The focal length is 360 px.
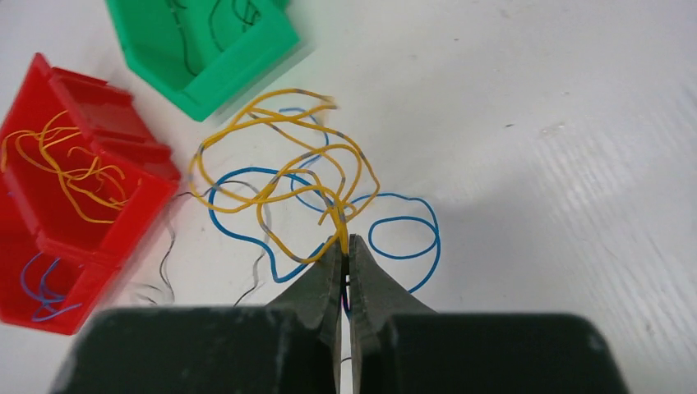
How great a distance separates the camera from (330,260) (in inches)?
4.37

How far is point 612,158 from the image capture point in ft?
0.682

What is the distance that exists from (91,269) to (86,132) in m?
0.143

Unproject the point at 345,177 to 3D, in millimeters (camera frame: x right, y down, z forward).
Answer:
(-3, -18, 283)

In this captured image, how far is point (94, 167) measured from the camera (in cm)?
39.3

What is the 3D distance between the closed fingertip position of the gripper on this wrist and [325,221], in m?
0.143

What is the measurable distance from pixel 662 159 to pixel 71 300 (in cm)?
51.7

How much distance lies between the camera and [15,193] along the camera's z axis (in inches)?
13.65

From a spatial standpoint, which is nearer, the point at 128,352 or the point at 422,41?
the point at 128,352

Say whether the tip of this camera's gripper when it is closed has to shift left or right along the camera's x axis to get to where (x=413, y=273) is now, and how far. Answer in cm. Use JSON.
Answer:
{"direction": "right", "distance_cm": 4.9}

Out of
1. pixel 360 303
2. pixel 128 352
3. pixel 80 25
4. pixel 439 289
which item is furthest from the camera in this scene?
pixel 80 25

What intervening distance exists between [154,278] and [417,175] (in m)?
0.306

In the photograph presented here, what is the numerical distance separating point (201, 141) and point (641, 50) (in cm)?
34.8

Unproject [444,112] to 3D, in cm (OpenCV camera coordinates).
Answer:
(6.7, -6.2, 25.0)

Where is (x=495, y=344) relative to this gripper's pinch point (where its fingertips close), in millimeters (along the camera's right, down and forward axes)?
(14, -5, -118)

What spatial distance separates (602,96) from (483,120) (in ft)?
0.222

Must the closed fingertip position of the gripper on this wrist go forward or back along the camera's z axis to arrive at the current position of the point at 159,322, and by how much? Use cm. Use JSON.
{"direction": "back", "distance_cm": 11.7}

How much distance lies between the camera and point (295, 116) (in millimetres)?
301

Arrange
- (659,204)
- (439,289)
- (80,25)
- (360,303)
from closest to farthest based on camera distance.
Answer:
(360,303) → (659,204) → (439,289) → (80,25)

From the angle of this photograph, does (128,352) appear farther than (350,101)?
No

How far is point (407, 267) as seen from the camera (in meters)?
0.262

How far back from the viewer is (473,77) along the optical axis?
0.242 meters

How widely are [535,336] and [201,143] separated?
361 millimetres

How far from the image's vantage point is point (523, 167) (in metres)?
0.229

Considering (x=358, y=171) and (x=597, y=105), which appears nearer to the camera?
(x=597, y=105)

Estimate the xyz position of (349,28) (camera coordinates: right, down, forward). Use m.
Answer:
(0.000, -0.137, 0.281)

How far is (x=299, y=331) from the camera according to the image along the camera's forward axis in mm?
40
